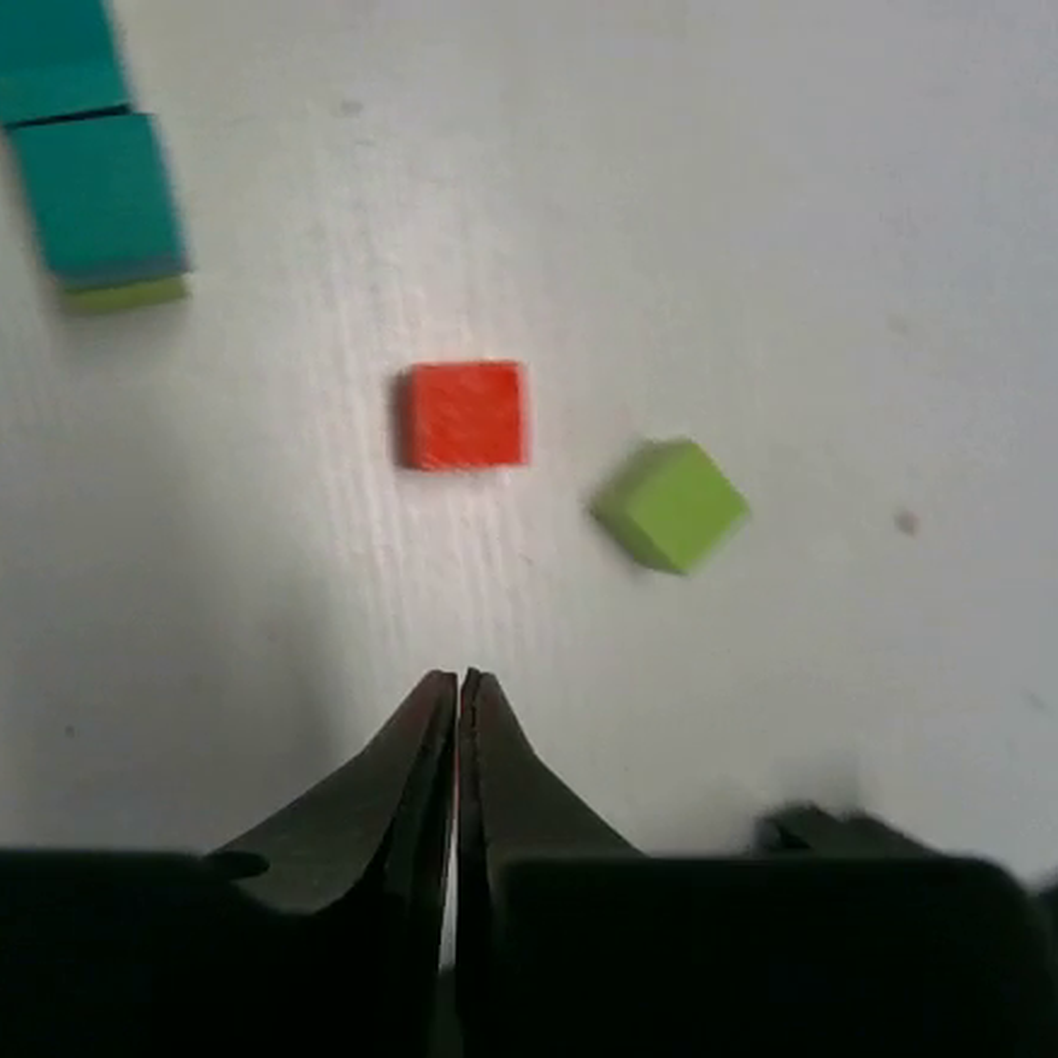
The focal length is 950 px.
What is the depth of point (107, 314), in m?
0.216
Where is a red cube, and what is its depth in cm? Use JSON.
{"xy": [463, 408], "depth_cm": 21.1}
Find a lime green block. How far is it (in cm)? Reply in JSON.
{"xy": [668, 504], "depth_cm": 22.5}
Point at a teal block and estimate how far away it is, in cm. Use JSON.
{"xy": [95, 174], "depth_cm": 16.7}
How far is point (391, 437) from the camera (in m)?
0.234
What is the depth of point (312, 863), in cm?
7.6
